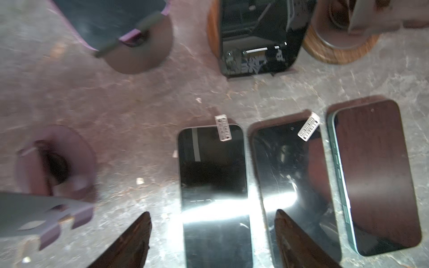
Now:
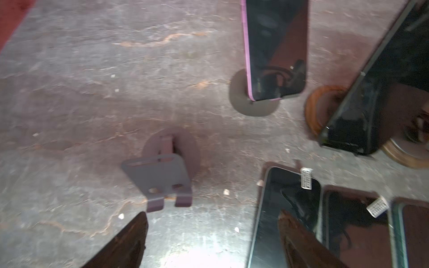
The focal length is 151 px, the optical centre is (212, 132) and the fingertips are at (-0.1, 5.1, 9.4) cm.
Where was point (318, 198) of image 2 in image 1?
[243, 144]
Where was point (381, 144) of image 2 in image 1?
[298, 48]
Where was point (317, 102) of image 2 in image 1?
[216, 18]
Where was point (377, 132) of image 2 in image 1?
[287, 33]
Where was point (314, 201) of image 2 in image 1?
[241, 150]
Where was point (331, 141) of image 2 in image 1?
[240, 68]
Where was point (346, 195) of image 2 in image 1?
[273, 128]
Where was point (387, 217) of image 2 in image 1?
[320, 134]
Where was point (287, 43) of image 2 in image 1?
out of view
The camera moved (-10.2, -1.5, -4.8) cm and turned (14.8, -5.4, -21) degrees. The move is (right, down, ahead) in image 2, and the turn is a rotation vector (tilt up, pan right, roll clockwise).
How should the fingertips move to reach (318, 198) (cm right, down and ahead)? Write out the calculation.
Match in image 1: (243, 144)
Lens distortion: small
Without the rotation = (243, 144) rotated by (-14.8, 5.4, 21) degrees = (246, 199)
Shift in x = 246 − 318 = -72 px
Pixels from centre = 246 − 212 = 34 px
Depth = (focal length × move right − pixels from centre × move ahead) / shift = (151 × (-10.2) − 34 × (-4.8)) / (-72) = (-1540.2 − (-163.2)) / (-72) = -1377 / (-72) = 19.1 cm
Right of the camera ≈ 13.4 cm
Down from the camera ≈ 7.8 cm
From the fingertips = (right, down, depth) − fingertips = (13.4, 7.8, 19.1) − (-0.1, 5.1, 9.4) = (13.5, 2.7, 9.7) cm
Would closing now pinch that exact spot? no
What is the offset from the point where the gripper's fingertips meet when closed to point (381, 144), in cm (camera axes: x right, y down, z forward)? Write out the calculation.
Match in image 1: (298, 48)
Lens distortion: small
Without the rotation = (298, 48) rotated by (-14.8, 5.4, 21) degrees = (328, 126)
Shift in x = 328 − 381 = -53 px
Pixels from centre = 328 − 212 = 116 px
Depth = (focal length × move right − pixels from centre × move ahead) / shift = (151 × (-10.2) − 116 × (-4.8)) / (-53) = (-1540.2 − (-556.8)) / (-53) = -983.4 / (-53) = 18.6 cm
Right of the camera ≈ 20.8 cm
Down from the camera ≈ 1.3 cm
From the fingertips = (right, down, depth) − fingertips = (20.8, 1.3, 18.6) − (-0.1, 5.1, 9.4) = (20.9, -3.8, 9.2) cm
Would closing now pinch that exact spot? no
